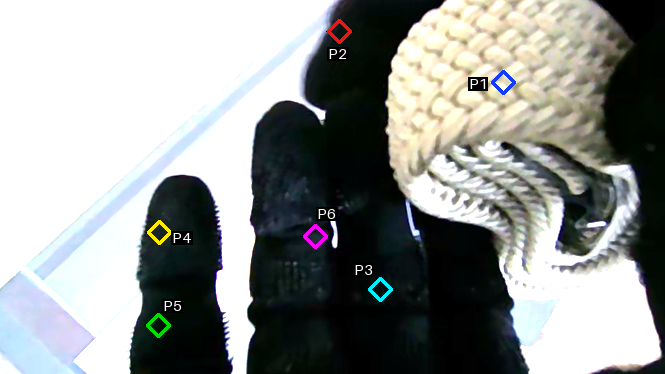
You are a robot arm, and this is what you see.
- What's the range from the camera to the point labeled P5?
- about 11 centimetres
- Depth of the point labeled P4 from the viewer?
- about 12 centimetres
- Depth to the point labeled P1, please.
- about 7 centimetres
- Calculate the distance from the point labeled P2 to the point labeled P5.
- about 8 centimetres
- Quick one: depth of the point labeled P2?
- about 10 centimetres
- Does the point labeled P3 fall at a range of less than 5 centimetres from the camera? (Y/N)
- N
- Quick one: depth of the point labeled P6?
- about 11 centimetres
